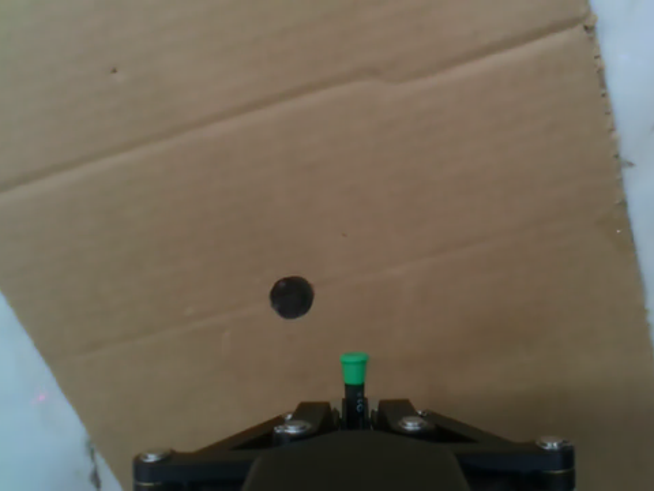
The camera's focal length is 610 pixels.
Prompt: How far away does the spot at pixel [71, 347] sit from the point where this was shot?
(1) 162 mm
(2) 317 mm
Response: (2) 317 mm

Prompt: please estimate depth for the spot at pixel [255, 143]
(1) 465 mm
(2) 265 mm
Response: (2) 265 mm

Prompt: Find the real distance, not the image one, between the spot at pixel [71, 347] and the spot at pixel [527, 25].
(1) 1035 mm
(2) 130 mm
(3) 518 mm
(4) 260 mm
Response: (4) 260 mm

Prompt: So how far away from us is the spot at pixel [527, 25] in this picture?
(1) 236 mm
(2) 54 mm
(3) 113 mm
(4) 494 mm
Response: (1) 236 mm

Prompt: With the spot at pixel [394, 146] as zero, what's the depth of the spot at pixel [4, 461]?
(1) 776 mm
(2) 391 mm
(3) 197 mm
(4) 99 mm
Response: (4) 99 mm

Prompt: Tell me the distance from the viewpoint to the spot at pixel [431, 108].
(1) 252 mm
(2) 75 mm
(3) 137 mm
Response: (1) 252 mm

